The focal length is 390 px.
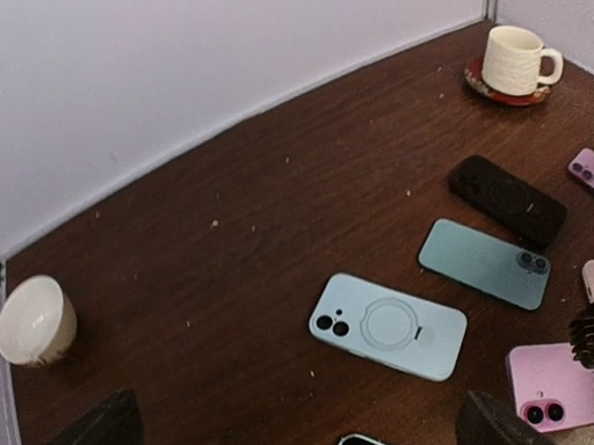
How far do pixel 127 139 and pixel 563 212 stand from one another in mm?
637

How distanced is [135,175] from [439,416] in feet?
1.820

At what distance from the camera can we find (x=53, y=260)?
52.2 centimetres

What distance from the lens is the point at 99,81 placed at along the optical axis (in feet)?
1.636

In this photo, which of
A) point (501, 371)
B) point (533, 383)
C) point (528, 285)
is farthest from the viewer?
point (528, 285)

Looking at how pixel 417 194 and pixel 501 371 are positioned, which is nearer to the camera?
pixel 501 371

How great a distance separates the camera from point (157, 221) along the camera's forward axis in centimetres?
52.8

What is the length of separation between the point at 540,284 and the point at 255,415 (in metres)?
0.324

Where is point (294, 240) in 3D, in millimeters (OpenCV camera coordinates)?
(-3, 21, 466)

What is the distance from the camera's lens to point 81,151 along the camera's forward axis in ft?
1.798

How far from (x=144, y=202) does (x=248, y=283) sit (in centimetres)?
23.4

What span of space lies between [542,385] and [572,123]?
0.470 m

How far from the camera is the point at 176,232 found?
0.509 m

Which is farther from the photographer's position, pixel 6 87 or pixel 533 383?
pixel 6 87

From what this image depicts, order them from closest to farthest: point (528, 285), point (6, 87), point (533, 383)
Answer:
point (533, 383)
point (528, 285)
point (6, 87)

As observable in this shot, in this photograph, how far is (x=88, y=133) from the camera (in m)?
0.538

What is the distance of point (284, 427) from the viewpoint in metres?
0.334

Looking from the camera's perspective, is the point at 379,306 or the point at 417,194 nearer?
the point at 379,306

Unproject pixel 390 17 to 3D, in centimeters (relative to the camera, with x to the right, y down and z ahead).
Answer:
(18.2, -39.9, 67.7)

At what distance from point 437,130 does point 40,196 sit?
64.1cm

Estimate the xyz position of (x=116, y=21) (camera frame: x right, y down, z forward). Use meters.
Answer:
(-0.253, -0.281, 0.458)

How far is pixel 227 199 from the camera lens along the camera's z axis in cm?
52.9

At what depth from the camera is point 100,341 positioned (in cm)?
42.3
